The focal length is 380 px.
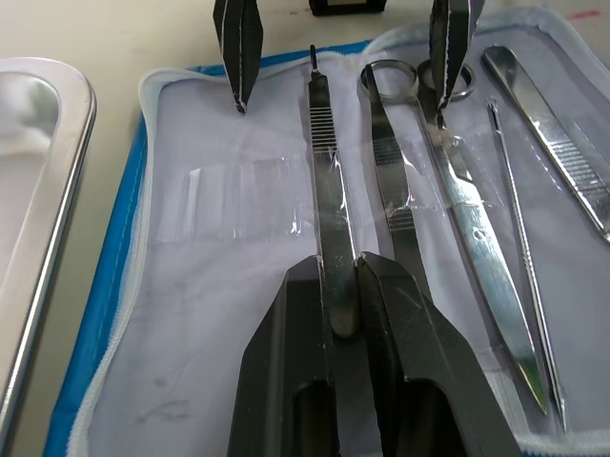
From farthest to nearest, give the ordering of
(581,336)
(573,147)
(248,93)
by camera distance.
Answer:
(248,93)
(573,147)
(581,336)

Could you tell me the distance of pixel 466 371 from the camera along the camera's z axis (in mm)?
61

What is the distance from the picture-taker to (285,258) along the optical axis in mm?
105

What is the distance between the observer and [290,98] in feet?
0.482

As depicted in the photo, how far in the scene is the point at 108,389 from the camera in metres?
0.086

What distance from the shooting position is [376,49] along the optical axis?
0.161m

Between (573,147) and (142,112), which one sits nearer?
(573,147)

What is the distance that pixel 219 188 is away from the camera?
0.401 ft

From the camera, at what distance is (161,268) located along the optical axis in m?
0.105

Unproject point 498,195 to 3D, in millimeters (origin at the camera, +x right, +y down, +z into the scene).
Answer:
(60, -10, 115)

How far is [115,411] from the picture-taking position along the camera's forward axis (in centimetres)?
8.4

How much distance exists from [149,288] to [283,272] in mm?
37

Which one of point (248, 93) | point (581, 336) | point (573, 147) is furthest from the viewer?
point (248, 93)

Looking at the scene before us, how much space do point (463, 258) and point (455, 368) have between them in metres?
0.049

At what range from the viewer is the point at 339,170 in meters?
0.124

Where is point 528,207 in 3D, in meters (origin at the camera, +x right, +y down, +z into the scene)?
(0.067, -0.006, 0.112)

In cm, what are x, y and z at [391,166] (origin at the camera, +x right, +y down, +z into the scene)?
(2.8, -2.0, 12.4)

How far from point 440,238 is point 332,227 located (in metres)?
0.031

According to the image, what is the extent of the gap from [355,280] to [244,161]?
0.058 m

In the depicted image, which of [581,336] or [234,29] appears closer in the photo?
[581,336]

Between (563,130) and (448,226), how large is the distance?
2.32 inches

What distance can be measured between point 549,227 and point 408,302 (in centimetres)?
6.3

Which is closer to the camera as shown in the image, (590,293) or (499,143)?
(590,293)
